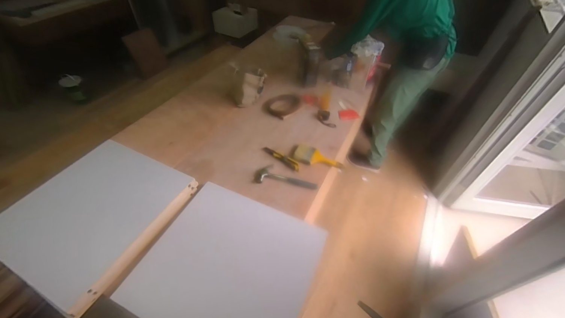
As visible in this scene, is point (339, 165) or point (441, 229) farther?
point (441, 229)

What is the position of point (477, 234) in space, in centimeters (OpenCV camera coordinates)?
(108.7, 42.2, 139.8)

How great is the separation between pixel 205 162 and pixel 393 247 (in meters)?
1.099

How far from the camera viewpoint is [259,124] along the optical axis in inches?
49.70

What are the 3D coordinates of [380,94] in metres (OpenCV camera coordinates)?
(0.640, -0.420, 1.633)

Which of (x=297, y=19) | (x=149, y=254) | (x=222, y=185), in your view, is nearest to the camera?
(x=149, y=254)

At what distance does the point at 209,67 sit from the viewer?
7.003ft

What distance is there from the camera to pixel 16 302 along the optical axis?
44.09 inches

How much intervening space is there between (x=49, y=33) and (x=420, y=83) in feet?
8.473

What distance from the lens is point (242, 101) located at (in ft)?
4.480

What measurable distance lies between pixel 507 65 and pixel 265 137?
1.284 metres

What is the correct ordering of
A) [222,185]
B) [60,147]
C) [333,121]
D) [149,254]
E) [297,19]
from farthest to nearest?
[297,19]
[60,147]
[333,121]
[222,185]
[149,254]

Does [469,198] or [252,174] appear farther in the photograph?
[469,198]

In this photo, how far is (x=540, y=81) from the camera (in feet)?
3.360

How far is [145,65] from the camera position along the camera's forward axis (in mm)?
2400

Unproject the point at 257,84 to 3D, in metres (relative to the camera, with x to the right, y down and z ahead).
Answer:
(-0.132, -0.397, 1.330)

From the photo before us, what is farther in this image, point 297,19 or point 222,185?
point 297,19

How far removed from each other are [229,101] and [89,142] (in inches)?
34.38

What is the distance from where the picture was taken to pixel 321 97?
1.344 meters

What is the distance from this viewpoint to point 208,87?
1.433 m

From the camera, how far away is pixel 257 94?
1.417 m

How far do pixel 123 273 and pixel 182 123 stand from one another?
686mm

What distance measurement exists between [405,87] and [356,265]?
1003mm
